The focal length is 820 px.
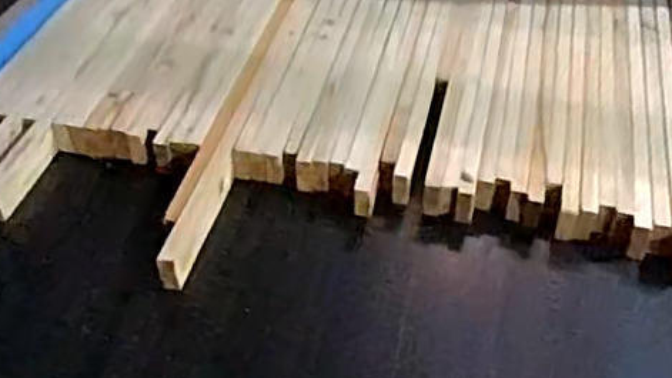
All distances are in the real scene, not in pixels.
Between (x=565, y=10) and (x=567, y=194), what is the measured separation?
35.7 centimetres

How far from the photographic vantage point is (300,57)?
0.960 metres

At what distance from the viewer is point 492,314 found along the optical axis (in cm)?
75.2

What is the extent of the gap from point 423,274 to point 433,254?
28 millimetres

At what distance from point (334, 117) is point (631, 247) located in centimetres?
32.9

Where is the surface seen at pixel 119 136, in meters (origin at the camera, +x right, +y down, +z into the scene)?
(-0.228, -0.056, 0.865)

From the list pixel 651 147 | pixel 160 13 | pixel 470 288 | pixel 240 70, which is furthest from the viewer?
pixel 160 13

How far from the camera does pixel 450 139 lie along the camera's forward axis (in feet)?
2.795

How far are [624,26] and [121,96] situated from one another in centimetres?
62.1

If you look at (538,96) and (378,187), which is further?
(538,96)

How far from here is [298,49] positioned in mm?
973

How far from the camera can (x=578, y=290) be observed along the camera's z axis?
0.768m

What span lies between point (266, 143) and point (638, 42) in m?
0.489

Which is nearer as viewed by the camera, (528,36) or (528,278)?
(528,278)

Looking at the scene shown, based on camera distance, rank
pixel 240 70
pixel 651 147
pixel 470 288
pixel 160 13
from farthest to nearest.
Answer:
pixel 160 13
pixel 240 70
pixel 651 147
pixel 470 288

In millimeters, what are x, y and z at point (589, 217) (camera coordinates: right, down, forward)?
(245, 28, 785)

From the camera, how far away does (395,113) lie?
2.900 feet

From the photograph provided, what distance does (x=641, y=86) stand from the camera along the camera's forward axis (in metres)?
0.937

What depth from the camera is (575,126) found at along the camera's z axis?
0.876 meters

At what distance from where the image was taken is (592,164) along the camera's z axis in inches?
32.52

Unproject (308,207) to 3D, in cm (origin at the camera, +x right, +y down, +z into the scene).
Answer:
(-2.7, 1.9, 82.9)

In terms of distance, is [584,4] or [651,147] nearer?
[651,147]

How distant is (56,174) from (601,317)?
0.561 m
